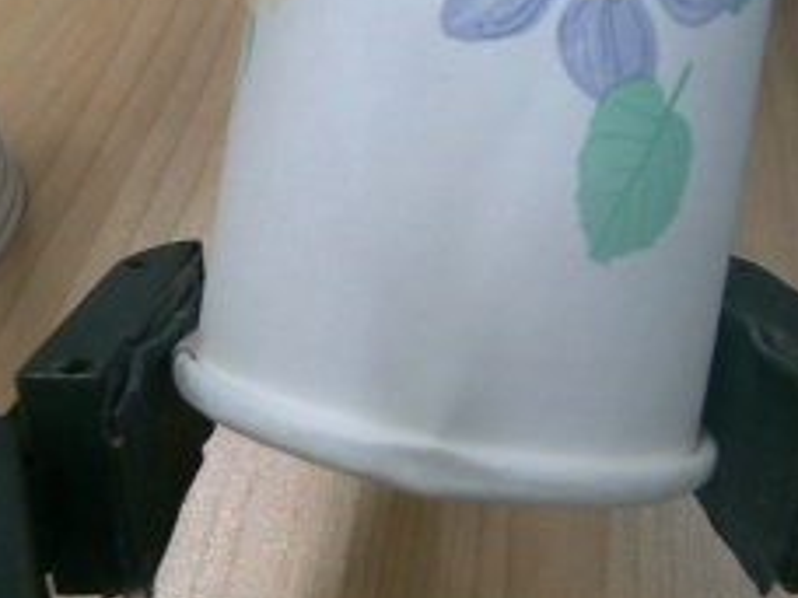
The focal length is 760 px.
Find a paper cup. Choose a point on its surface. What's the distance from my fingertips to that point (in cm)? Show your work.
Where the fingertips would meet: at (449, 358), depth ≈ 11.4 cm
Paper cup: at (453, 337), depth ≈ 6.5 cm
Forward = object depth − fingertip depth = 6.5 − 11.4 = -4.9 cm
Right of the fingertips ≈ -0.4 cm
Down from the fingertips ≈ -0.5 cm
Total distance = √(forward² + right² + down²) = √((-4.9)² + (-0.4)² + (-0.5)²) = 4.9 cm
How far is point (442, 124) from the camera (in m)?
0.063
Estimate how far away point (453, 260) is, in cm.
6.4
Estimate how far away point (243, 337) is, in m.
0.072
